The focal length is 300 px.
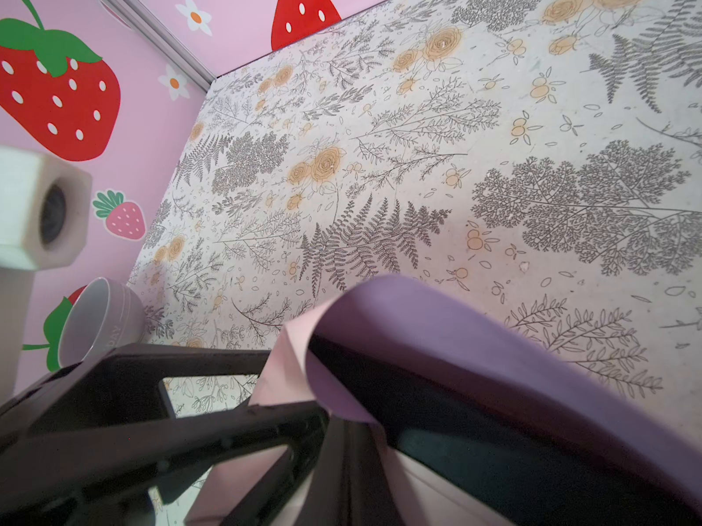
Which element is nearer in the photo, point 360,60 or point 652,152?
point 652,152

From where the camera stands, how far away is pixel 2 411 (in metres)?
0.094

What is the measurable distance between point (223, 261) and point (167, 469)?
33.5cm

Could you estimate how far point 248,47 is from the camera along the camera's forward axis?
55.6 centimetres

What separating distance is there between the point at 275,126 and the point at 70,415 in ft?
1.334

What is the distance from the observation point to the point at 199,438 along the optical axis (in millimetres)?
79

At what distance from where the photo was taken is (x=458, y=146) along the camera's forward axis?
0.864 ft

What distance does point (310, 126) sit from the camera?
384 millimetres

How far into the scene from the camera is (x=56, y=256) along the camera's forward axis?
0.093m

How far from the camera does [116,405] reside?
4.79 inches

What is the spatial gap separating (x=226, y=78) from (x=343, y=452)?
0.676 m

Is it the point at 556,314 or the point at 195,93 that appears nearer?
the point at 556,314

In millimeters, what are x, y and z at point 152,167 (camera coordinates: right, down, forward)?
(-393, -179, 581)

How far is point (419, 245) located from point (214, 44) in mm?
592

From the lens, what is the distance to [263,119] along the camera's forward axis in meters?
0.452

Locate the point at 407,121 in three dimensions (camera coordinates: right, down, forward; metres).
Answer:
(0.059, -0.138, 0.303)

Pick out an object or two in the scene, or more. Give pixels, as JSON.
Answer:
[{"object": "gift box", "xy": [504, 428]}]

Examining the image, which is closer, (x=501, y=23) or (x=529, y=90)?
(x=529, y=90)
